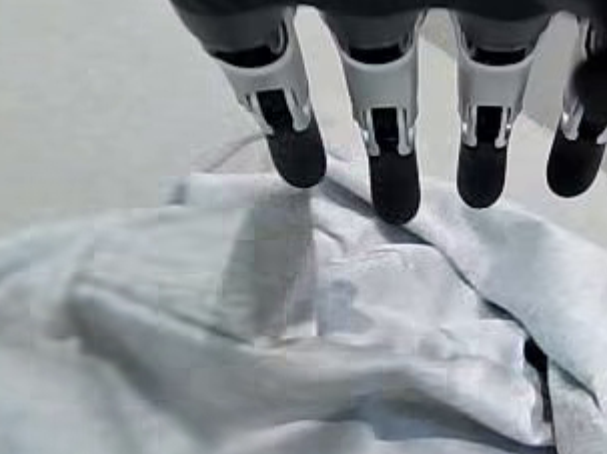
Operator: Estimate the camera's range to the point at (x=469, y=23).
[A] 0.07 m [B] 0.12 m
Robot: B
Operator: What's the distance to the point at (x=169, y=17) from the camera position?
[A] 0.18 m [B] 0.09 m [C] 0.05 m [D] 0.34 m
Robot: D
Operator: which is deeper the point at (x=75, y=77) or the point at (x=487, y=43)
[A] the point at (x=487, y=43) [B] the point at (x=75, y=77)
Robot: B
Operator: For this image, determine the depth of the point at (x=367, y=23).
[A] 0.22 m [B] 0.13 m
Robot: B
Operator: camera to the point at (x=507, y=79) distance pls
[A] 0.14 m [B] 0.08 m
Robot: A
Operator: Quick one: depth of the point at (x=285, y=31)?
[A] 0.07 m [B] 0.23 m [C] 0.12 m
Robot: C
